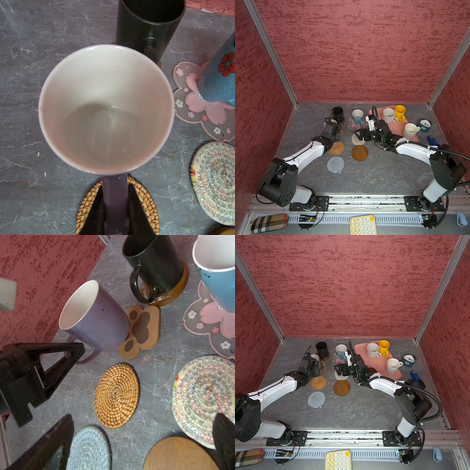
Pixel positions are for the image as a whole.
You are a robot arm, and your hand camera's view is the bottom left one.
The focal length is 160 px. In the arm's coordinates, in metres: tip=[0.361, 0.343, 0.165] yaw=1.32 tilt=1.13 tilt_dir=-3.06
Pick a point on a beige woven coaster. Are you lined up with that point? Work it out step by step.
Beige woven coaster: at (214, 397)
Spot straight below the gripper: (204, 431)
Offset right in the picture ≈ 0.021 m
Offset up in the picture ≈ 0.035 m
Picture right, in the arm's axes = (cos(yaw), sin(yaw)) = (cos(1.32), sin(1.32)) = (0.248, 0.969)
Picture up, in the arm's axes = (-sin(yaw), cos(yaw)) = (-0.969, 0.248)
Move = offset right × picture right + offset up × picture up = 0.021 × (0.248, 0.969) + 0.035 × (-0.969, 0.248) = (-0.029, 0.029) m
Target = tip + move = (0.361, 0.343) + (-0.029, 0.029) = (0.332, 0.372) m
Distance to move = √((-0.029)² + 0.029²) = 0.041 m
Lined up (within 0.02 m)? 0.041 ≥ 0.02, so no
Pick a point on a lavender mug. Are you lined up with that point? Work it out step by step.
Lavender mug: at (93, 320)
Spot straight below the gripper: (204, 431)
Offset right in the picture ≈ -0.089 m
Offset up in the picture ≈ 0.124 m
Picture right, in the arm's axes = (cos(yaw), sin(yaw)) = (cos(1.32), sin(1.32)) = (0.248, 0.969)
Picture up, in the arm's axes = (-sin(yaw), cos(yaw)) = (-0.969, 0.248)
Move = offset right × picture right + offset up × picture up = -0.089 × (0.248, 0.969) + 0.124 × (-0.969, 0.248) = (-0.142, -0.055) m
Target = tip + move = (0.361, 0.343) + (-0.142, -0.055) = (0.219, 0.288) m
Distance to move = √((-0.142)² + (-0.055)²) = 0.152 m
Lined up (within 0.02 m)? 0.152 ≥ 0.02, so no
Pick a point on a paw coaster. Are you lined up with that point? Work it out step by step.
Paw coaster: at (141, 331)
Spot straight below the gripper: (204, 431)
Offset right in the picture ≈ -0.085 m
Offset up in the picture ≈ 0.167 m
Picture right, in the arm's axes = (cos(yaw), sin(yaw)) = (cos(1.32), sin(1.32)) = (0.248, 0.969)
Picture up, in the arm's axes = (-sin(yaw), cos(yaw)) = (-0.969, 0.248)
Move = offset right × picture right + offset up × picture up = -0.085 × (0.248, 0.969) + 0.167 × (-0.969, 0.248) = (-0.183, -0.041) m
Target = tip + move = (0.361, 0.343) + (-0.183, -0.041) = (0.178, 0.302) m
Distance to move = √((-0.183)² + (-0.041)²) = 0.188 m
Lined up (within 0.02 m)? 0.188 ≥ 0.02, so no
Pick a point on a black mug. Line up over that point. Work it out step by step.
Black mug: at (152, 257)
Spot straight below the gripper: (204, 431)
Offset right in the picture ≈ -0.005 m
Offset up in the picture ≈ 0.223 m
Picture right, in the arm's axes = (cos(yaw), sin(yaw)) = (cos(1.32), sin(1.32)) = (0.248, 0.969)
Picture up, in the arm's axes = (-sin(yaw), cos(yaw)) = (-0.969, 0.248)
Move = offset right × picture right + offset up × picture up = -0.005 × (0.248, 0.969) + 0.223 × (-0.969, 0.248) = (-0.217, 0.050) m
Target = tip + move = (0.361, 0.343) + (-0.217, 0.050) = (0.144, 0.393) m
Distance to move = √((-0.217)² + 0.050²) = 0.223 m
Lined up already (within 0.02 m)? 0.223 ≥ 0.02, so no
